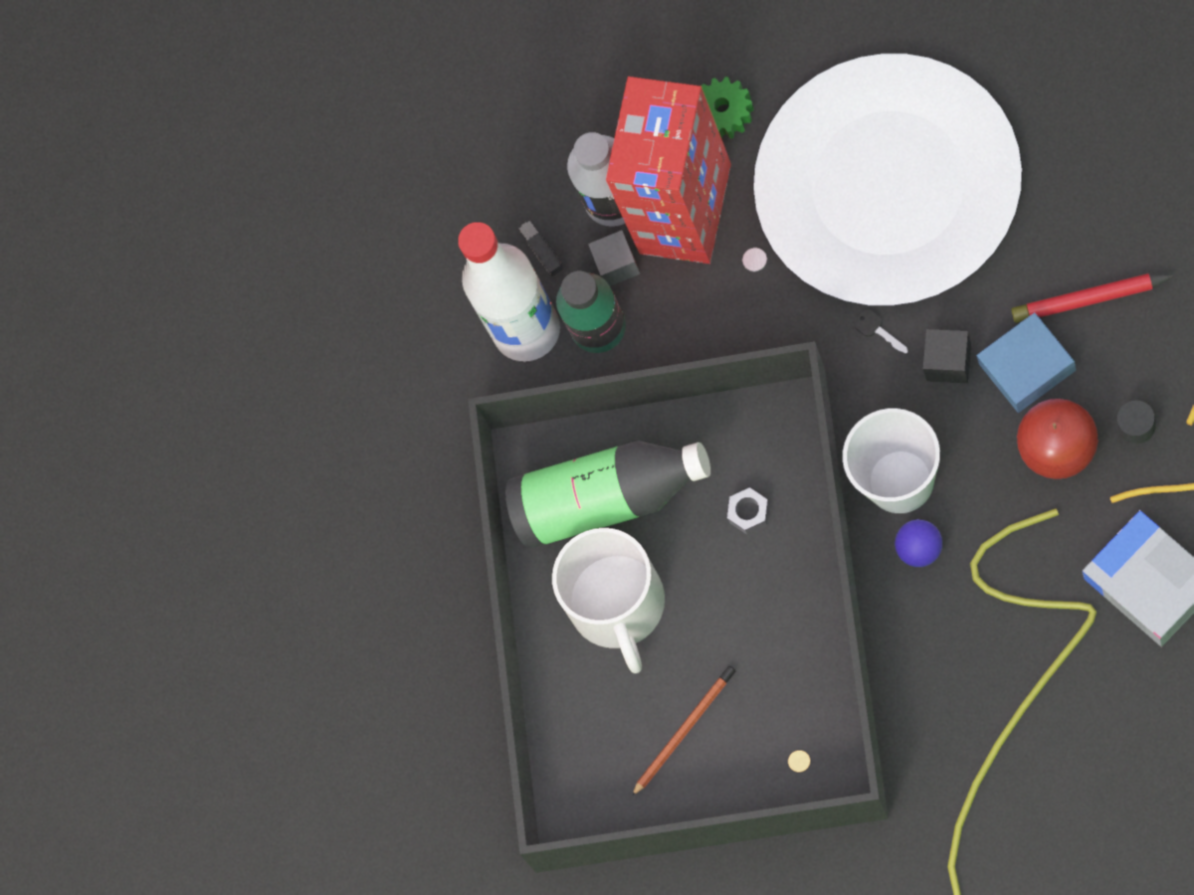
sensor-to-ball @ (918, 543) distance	3.81 m
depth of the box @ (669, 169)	3.78 m
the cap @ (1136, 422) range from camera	3.82 m
